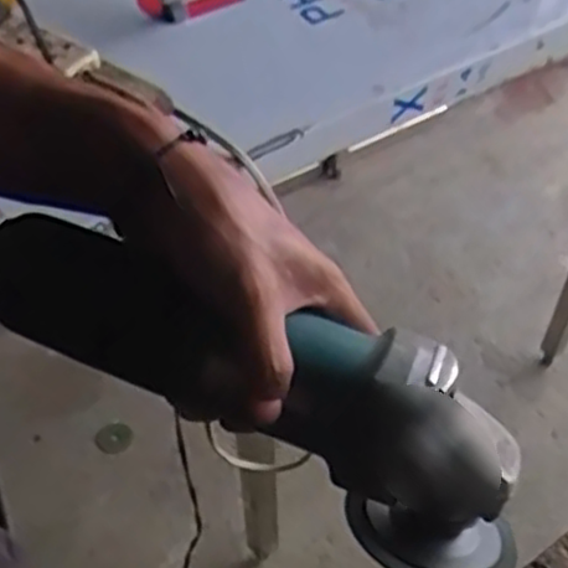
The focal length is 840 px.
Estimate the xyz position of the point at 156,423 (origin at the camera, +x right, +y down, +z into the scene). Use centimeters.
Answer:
(-22.4, 25.2, 151.0)

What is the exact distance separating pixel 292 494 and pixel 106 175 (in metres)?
1.08

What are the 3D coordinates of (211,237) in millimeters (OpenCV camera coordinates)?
(-30, -18, 377)

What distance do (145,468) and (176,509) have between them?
0.329 feet

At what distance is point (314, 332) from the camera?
0.40 meters

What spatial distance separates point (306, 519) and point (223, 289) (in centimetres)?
108.0

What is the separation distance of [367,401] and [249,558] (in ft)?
3.45

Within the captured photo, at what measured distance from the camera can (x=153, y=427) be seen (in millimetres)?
1512

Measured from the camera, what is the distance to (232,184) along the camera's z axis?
0.39 m

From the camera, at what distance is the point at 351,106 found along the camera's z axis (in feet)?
3.15

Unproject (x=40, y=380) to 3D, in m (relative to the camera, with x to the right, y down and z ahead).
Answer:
(-0.437, 0.182, 1.581)

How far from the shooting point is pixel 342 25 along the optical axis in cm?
94.6

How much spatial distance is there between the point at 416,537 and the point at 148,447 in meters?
1.16

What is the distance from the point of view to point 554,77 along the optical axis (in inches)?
94.13

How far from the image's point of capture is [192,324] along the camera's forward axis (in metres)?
0.40

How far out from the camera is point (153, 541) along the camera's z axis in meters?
1.41

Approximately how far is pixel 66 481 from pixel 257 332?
1.21 metres

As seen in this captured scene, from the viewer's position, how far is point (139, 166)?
1.258 ft
